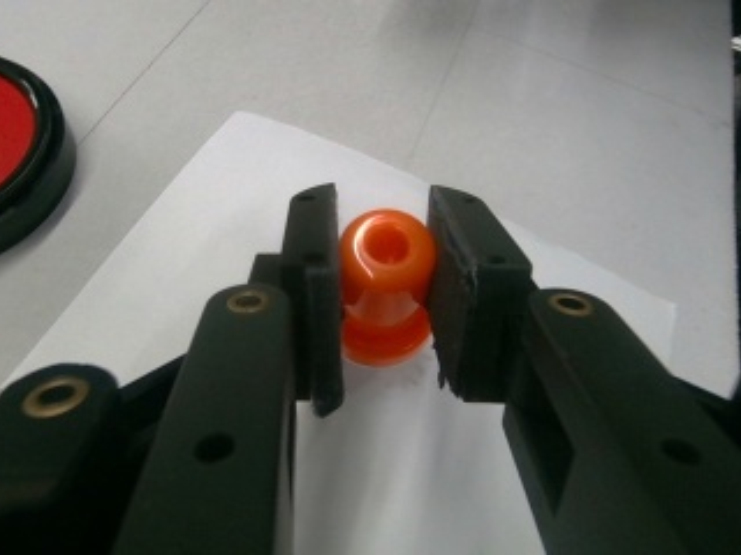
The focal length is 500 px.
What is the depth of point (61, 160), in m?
0.134
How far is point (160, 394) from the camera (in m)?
0.068
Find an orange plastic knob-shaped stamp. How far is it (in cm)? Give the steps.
Location: (385, 239)
Edges: (387, 211), (387, 364)
Apparent span = 364 − 211 = 153 px
True span ≈ 3.2 cm
Distance from the camera = focal length × true span ÷ apparent span = 500 × 3.2 ÷ 153 = 10.5 cm
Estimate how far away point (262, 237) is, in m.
0.140
